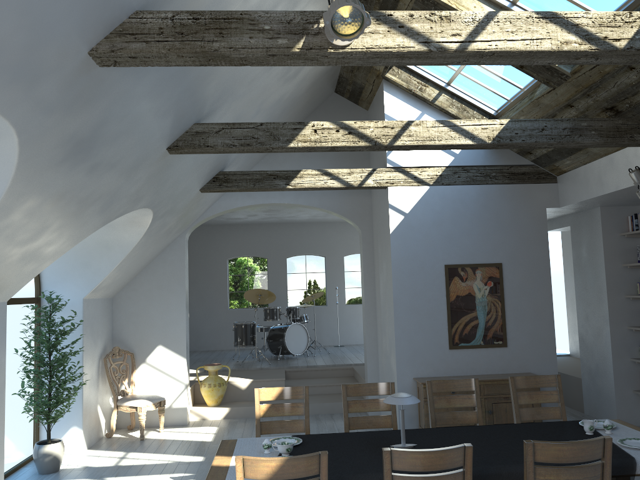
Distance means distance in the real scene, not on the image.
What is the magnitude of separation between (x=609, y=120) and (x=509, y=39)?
2.68 m

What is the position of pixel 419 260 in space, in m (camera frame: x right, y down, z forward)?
(1.24, 0.25, 6.92)

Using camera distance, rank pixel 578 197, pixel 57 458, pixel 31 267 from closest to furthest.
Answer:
pixel 31 267
pixel 57 458
pixel 578 197

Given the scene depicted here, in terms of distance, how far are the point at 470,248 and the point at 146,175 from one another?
4048 mm

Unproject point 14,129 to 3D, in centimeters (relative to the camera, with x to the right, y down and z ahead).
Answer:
(-162, -59, 294)

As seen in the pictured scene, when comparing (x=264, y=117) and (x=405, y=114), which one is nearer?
(x=264, y=117)

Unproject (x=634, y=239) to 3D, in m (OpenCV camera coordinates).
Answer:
(4.04, 0.00, 7.14)

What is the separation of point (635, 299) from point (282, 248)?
798cm

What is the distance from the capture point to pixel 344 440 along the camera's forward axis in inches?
156

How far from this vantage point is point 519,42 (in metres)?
3.07

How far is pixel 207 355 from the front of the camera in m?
11.8

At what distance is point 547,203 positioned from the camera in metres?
7.10

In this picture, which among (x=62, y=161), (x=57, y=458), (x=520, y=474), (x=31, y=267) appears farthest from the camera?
(x=57, y=458)

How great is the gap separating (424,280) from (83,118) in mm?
4627

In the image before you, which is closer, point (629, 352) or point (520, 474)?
point (520, 474)

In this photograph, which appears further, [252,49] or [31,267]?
[31,267]

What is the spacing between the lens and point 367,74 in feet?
23.7

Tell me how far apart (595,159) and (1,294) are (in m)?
6.14

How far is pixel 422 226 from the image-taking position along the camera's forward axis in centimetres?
696

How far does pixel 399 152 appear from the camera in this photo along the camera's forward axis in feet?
23.1

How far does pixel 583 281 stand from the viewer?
759 centimetres

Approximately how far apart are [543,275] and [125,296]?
567 centimetres

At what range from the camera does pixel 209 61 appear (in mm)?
3063
